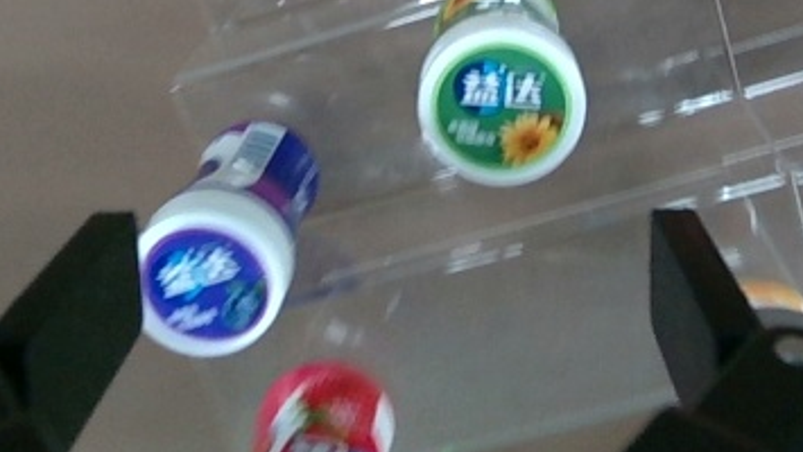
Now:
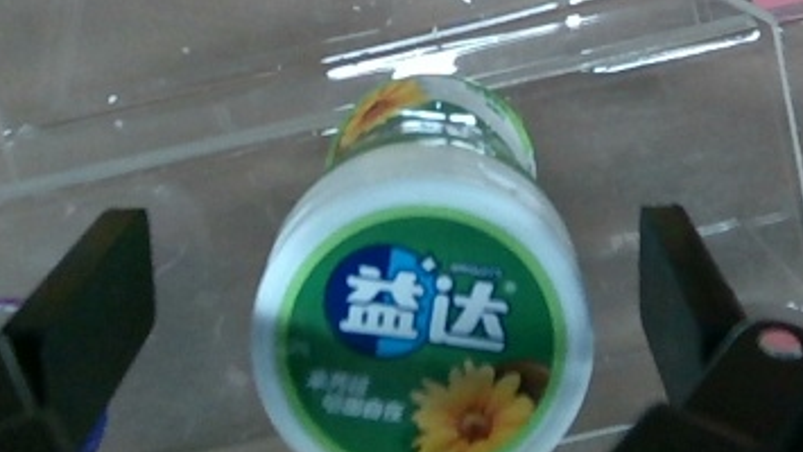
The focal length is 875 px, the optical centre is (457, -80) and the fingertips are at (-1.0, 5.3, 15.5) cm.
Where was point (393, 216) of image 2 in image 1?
[483, 48]
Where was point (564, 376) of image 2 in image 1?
[569, 117]
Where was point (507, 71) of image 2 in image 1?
out of view
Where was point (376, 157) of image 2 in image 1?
[476, 21]
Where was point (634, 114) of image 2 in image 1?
out of view
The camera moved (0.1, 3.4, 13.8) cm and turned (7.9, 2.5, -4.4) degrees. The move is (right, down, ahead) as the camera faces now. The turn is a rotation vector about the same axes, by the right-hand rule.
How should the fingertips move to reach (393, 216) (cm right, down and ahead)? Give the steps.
In image 1: (483, 48)
Lens distortion: small
Without the rotation = (483, 48) rotated by (-7.9, -2.5, 4.4) degrees = (430, 175)
Shift in y = 175 - 216 = -41 px
Pixels from centre = 175 - (-80) = 255 px
Depth = (focal length · move down - pixels from centre · move ahead) / shift = (875 · 3.4 - 255 · 13.8) / (-41) = (2975 - 3519) / (-41) = -544 / (-41) = 13.3 cm
Right of the camera = (x - centre x) · depth / focal length = (393 - 457) · 13.3 / 875 = -1.0 cm
Down from the camera = (y - centre y) · depth / focal length = (216 - (-80)) · 13.3 / 875 = 4.5 cm
Offset = (right, down, depth) - fingertips = (-1.0, 4.5, 13.3) - (-1.0, 5.3, 15.5) = (0.0, -0.8, -2.2) cm
Between the fingers? maybe
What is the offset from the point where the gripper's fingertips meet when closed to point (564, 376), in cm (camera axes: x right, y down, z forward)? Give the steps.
In image 1: (569, 117)
Lens distortion: small
Without the rotation = (569, 117) rotated by (-7.9, -2.5, 4.4) degrees = (514, 254)
Shift in y = 254 - 376 = -122 px
Pixels from centre = 254 - (-80) = 334 px
Depth = (focal length · move down - pixels from centre · move ahead) / shift = (875 · 3.4 - 334 · 13.8) / (-122) = (2975 - 4609.2) / (-122) = -1634.2 / (-122) = 13.4 cm
Right of the camera = (x - centre x) · depth / focal length = (564 - 457) · 13.4 / 875 = 1.6 cm
Down from the camera = (y - centre y) · depth / focal length = (376 - (-80)) · 13.4 / 875 = 7.0 cm
Offset = (right, down, depth) - fingertips = (1.6, 7.0, 13.4) - (-1.0, 5.3, 15.5) = (2.6, 1.7, -2.1) cm
Between the fingers? maybe
